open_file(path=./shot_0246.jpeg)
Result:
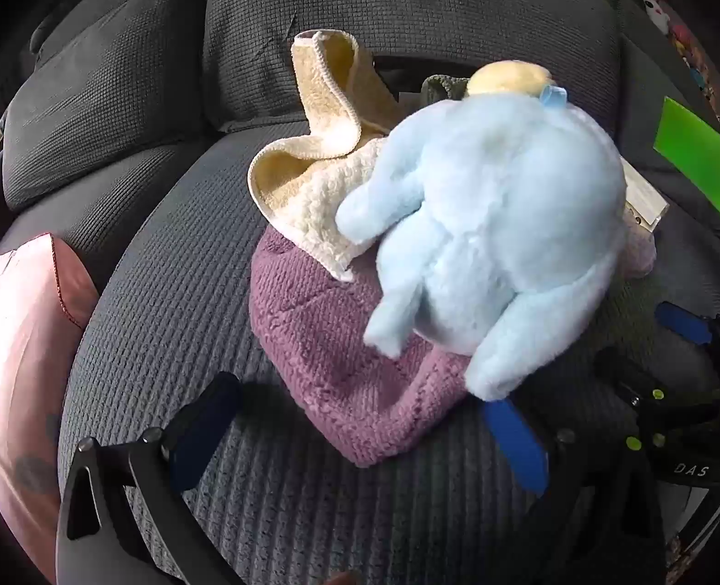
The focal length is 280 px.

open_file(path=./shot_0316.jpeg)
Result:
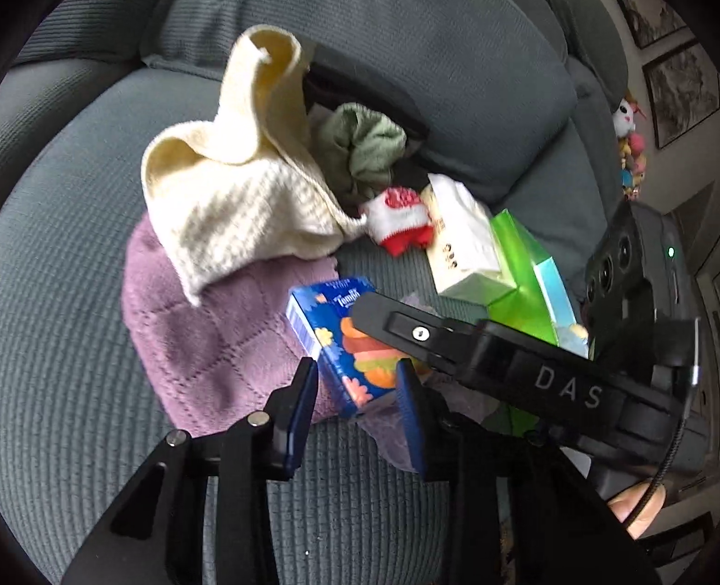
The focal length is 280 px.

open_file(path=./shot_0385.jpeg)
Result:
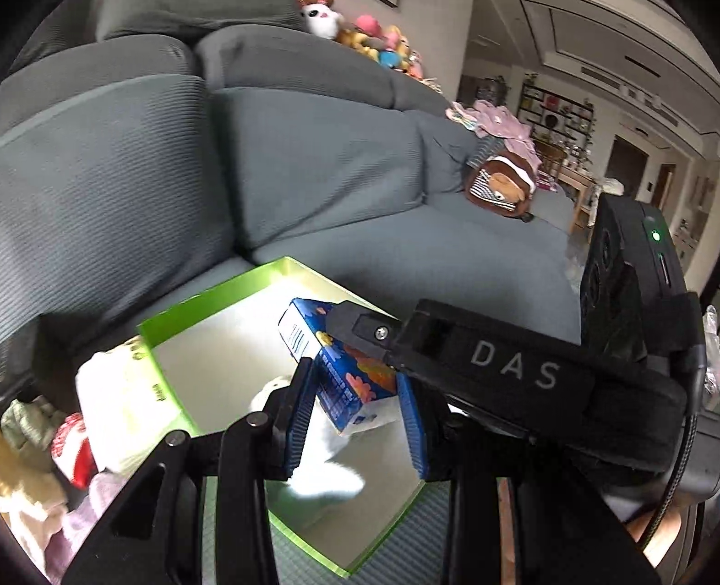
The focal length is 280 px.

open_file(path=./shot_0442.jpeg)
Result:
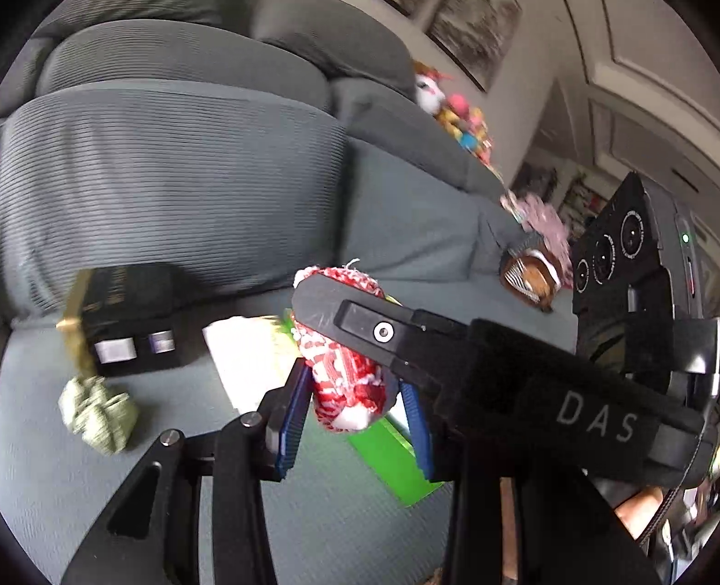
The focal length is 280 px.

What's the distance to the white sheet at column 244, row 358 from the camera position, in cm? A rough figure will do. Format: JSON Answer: {"estimate_cm": 27}
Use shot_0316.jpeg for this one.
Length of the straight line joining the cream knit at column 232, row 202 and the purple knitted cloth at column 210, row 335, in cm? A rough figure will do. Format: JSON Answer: {"estimate_cm": 6}
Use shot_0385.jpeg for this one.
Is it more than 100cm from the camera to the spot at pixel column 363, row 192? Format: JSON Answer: {"estimate": false}
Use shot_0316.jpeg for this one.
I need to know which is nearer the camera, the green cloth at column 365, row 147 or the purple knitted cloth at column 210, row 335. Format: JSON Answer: {"estimate": "purple knitted cloth"}
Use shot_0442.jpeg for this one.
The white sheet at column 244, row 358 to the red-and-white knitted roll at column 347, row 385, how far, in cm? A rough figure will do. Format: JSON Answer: {"estimate_cm": 22}
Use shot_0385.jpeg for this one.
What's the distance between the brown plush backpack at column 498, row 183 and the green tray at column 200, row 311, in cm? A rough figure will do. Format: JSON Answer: {"estimate_cm": 107}
